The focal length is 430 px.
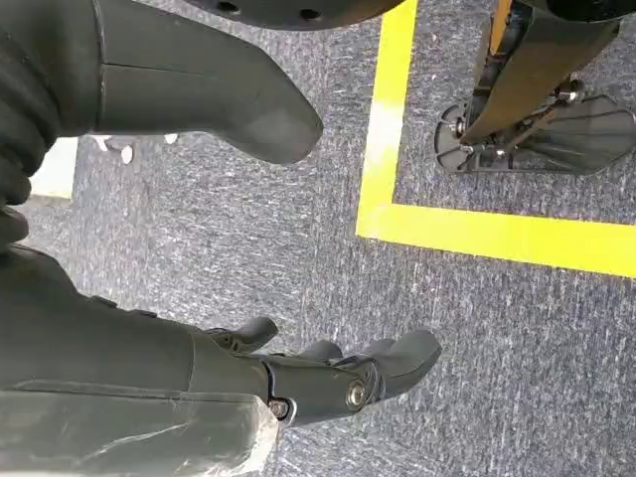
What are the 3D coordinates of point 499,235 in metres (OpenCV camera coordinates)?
(0.258, -0.005, 0.607)

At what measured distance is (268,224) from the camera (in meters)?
0.887

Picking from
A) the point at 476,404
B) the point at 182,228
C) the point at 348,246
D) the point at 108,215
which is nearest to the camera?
the point at 476,404

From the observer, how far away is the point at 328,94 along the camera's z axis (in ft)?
2.643

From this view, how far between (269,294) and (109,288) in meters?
0.656

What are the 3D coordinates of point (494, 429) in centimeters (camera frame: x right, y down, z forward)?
(25.1, 27.2, 60.2)

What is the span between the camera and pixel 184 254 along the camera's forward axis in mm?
1057

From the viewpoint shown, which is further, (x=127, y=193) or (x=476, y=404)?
(x=127, y=193)

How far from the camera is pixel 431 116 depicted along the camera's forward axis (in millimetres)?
678

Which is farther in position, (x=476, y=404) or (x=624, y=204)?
(x=476, y=404)

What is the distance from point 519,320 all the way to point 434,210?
201 mm

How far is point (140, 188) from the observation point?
1.190 meters

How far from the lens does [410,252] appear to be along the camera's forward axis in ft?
2.261

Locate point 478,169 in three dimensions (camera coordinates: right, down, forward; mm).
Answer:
(233, -100, 622)

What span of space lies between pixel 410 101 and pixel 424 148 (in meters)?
0.084

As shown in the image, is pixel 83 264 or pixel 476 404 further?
pixel 83 264

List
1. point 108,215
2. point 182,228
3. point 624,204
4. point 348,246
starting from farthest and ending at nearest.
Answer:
point 108,215
point 182,228
point 348,246
point 624,204

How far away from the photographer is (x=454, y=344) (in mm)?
641

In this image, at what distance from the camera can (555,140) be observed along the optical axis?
0.549 metres

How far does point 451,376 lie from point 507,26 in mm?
505

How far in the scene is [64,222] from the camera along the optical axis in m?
1.482

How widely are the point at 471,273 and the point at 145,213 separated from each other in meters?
0.889

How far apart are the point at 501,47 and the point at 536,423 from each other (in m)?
0.498
